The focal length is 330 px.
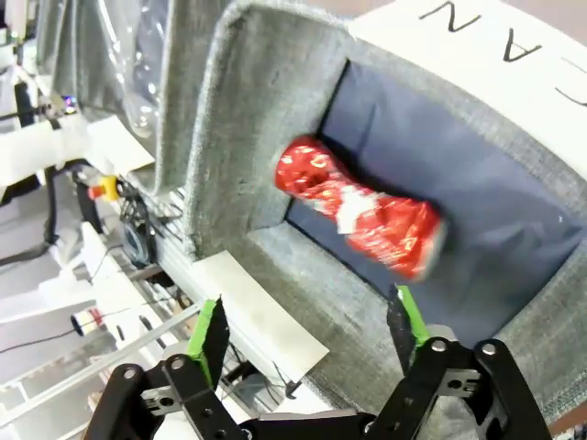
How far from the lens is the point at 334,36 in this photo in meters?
0.210

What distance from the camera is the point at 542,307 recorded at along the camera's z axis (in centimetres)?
18.2

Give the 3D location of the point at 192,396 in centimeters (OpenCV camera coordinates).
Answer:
(-2.9, 4.7, 8.1)

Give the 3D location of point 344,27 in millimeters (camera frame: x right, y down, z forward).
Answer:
(20, -85, 125)

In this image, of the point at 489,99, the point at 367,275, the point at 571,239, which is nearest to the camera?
the point at 489,99

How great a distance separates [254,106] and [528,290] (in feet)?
0.791

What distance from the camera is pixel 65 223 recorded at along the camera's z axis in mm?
2934

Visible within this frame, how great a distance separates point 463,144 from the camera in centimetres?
19.7

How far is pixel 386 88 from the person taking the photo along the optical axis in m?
0.217

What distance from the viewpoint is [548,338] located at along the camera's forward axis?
0.578 ft

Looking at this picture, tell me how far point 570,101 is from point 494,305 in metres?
0.166

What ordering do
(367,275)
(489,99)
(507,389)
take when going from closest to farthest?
(507,389)
(489,99)
(367,275)

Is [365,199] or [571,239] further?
[365,199]

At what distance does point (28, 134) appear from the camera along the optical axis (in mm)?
514

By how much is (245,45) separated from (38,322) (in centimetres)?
300.2

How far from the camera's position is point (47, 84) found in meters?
0.425

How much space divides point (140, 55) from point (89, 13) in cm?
12.6

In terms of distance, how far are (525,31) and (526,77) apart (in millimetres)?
46

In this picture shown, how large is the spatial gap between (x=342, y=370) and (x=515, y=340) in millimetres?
139

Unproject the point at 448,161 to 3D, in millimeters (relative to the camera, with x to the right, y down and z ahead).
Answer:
(102, -44, 208)

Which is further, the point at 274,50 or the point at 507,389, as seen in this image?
the point at 274,50

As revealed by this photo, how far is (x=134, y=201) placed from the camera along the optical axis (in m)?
0.787

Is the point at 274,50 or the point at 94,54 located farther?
the point at 94,54
